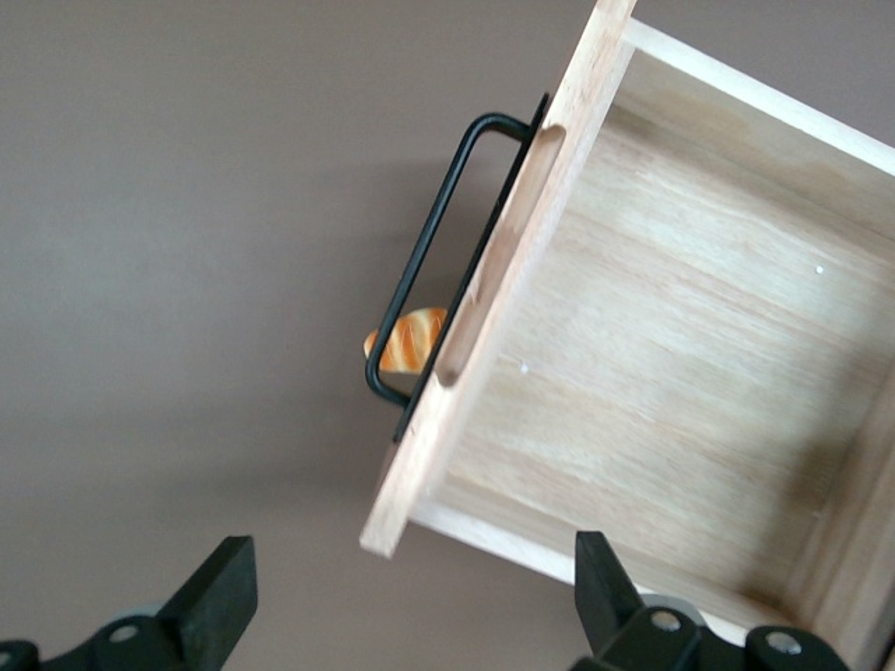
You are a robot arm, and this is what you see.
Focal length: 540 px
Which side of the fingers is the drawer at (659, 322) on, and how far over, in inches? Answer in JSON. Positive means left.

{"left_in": -5.9}

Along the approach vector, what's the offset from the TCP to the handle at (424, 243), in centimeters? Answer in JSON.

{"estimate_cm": 14.6}

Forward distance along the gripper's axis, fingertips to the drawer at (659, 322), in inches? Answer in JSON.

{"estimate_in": 7.9}

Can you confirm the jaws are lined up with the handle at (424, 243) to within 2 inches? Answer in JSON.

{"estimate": false}

